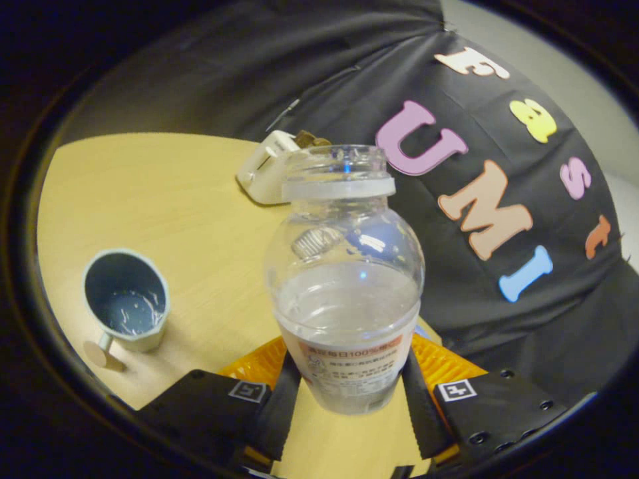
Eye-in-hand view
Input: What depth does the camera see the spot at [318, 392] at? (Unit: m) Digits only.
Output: 0.098
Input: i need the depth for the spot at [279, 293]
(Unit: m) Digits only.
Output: 0.081
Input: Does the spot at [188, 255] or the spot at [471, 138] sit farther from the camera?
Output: spot at [471, 138]
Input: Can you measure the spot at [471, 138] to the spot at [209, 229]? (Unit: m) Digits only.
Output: 0.892
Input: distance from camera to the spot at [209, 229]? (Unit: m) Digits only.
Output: 0.380
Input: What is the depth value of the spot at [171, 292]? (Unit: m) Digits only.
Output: 0.246
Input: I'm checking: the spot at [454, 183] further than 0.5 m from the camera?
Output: yes
